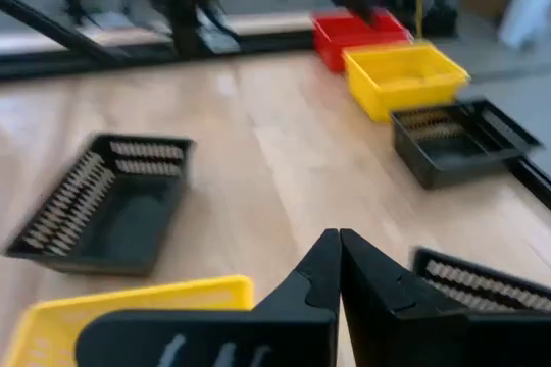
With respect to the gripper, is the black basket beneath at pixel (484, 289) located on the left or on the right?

My answer: right.

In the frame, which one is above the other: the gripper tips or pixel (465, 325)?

The gripper tips appear above pixel (465, 325) in the frame.

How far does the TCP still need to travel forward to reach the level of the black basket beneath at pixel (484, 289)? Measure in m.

Still 0.128m.

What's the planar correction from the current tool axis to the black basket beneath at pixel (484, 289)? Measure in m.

Move 0.136m to the right and 0.120m down.

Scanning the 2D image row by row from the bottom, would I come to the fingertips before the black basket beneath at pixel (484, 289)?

No.

